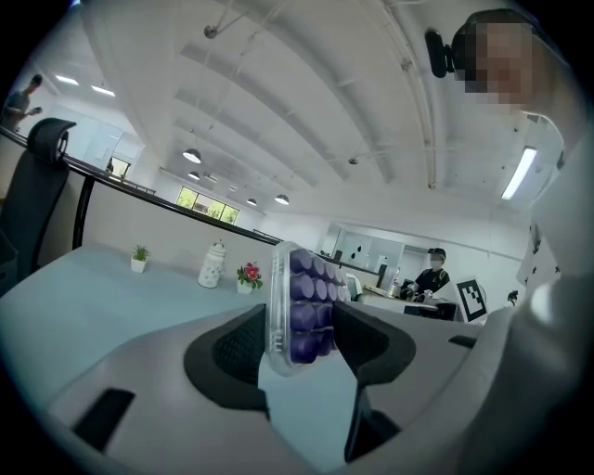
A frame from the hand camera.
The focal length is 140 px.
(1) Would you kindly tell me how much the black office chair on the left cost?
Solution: I'm afraid the photo doesn't show what the chair cost, so I can't tell.
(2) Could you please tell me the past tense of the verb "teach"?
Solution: It is "taught".
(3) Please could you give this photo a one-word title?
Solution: Gripping
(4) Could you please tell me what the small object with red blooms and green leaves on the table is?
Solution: It is a small potted plant with red flowers in a white pot.
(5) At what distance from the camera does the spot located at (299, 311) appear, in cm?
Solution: 8
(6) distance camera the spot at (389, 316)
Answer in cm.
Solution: 6
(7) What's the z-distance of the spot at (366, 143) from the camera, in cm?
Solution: 247
